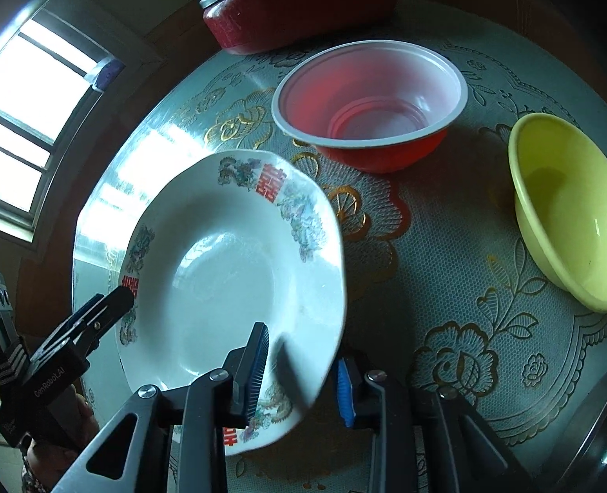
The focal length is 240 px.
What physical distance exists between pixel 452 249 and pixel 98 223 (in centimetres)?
52.0

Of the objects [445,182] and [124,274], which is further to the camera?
[124,274]

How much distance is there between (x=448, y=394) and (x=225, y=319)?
0.438 ft

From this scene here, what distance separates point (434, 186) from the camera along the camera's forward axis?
12.6 centimetres

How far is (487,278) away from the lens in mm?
100

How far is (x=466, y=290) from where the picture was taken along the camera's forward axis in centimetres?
10.3

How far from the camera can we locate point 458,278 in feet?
0.35

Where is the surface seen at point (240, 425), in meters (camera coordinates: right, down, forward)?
(-0.020, 0.058, 0.060)

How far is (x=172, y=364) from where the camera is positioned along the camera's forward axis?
0.15m

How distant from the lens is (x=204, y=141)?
240mm

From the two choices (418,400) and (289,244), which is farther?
(289,244)

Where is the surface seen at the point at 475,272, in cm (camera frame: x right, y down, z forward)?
(9.1, 1.2, 10.3)

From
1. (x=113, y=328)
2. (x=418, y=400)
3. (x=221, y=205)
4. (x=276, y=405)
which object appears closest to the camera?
(x=418, y=400)

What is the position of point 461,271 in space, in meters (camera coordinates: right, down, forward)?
(0.083, 0.012, 0.106)

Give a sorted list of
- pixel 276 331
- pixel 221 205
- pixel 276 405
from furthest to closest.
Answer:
pixel 221 205
pixel 276 331
pixel 276 405

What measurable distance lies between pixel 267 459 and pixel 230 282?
0.402 ft

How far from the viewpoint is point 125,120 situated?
0.75 meters

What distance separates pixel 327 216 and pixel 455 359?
0.10 m

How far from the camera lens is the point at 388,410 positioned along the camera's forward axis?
5.7 cm

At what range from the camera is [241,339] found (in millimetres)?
137

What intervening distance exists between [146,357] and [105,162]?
3.892 ft

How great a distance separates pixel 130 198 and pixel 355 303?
1.123ft

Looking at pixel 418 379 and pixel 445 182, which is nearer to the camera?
pixel 418 379
